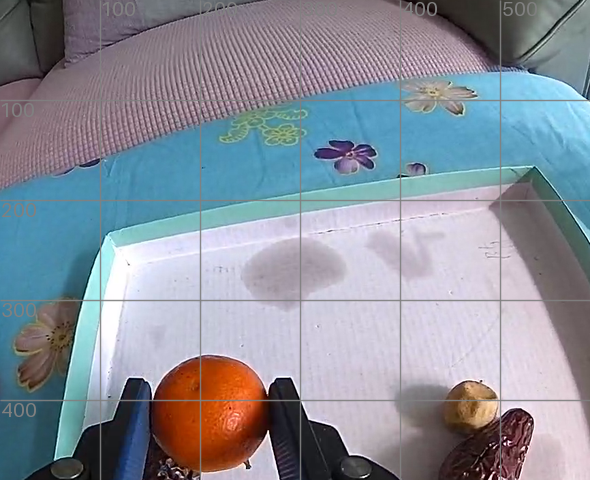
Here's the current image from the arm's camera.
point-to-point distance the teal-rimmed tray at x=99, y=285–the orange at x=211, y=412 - 0.159 m
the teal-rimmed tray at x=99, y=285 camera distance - 0.226 m
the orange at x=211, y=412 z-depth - 0.100 m
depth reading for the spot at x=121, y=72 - 0.528 m
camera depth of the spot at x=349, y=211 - 0.261 m
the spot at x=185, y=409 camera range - 0.101 m
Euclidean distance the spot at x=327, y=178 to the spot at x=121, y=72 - 0.395 m
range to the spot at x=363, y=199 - 0.256 m
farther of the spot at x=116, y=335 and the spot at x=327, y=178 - The spot at x=327, y=178
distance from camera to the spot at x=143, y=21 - 0.637 m
